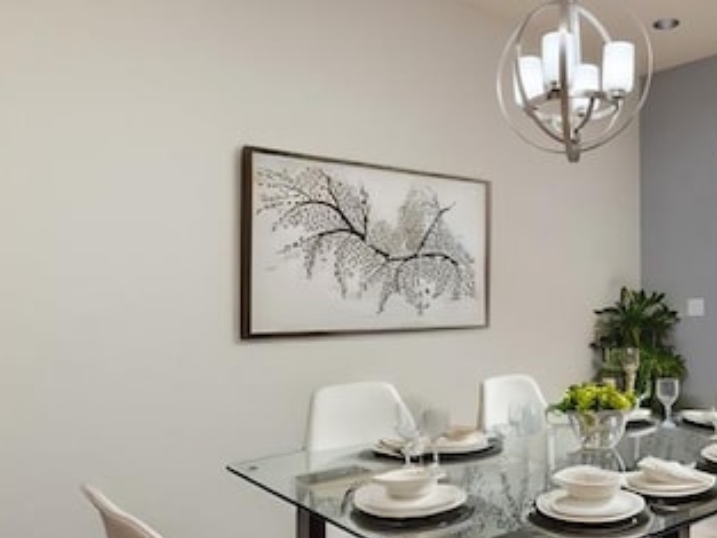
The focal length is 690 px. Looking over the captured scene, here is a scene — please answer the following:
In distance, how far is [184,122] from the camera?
285cm

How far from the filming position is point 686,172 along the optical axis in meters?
4.24

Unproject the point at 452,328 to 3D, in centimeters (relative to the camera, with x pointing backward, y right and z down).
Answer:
(-352, 49, 31)

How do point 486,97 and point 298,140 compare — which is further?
point 486,97

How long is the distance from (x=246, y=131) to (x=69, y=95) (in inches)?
24.8

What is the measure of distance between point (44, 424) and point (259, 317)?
828 millimetres

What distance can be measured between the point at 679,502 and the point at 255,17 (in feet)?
8.11

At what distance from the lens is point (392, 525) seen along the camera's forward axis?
5.37 feet

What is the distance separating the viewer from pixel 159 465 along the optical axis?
2728 millimetres

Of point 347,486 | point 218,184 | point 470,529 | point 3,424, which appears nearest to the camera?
point 470,529

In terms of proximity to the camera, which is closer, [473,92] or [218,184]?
[218,184]

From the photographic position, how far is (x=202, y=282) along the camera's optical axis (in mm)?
2851

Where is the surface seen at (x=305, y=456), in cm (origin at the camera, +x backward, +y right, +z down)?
(-234, -16, 62)

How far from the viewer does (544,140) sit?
3.99 meters

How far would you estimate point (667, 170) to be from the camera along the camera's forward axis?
4.37m

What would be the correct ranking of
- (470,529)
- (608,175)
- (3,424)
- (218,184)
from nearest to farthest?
(470,529), (3,424), (218,184), (608,175)

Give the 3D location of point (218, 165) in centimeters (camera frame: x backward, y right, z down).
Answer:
(-291, -52, -40)

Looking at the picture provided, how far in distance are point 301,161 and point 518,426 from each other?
1.45 metres

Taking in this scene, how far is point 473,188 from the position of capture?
363cm

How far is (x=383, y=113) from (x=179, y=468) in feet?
5.90

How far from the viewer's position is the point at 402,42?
11.4 ft

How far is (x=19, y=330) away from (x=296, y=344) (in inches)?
39.5
